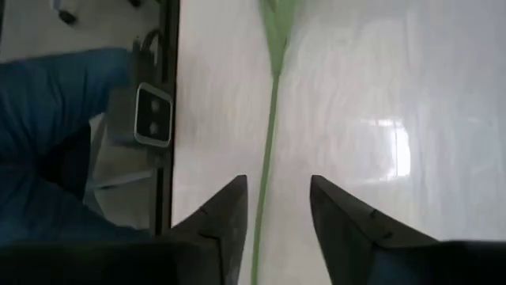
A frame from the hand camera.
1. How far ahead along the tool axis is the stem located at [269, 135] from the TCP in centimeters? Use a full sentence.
The approach depth from the fingertips to the stem located at [269, 135] is about 10.3 centimetres.
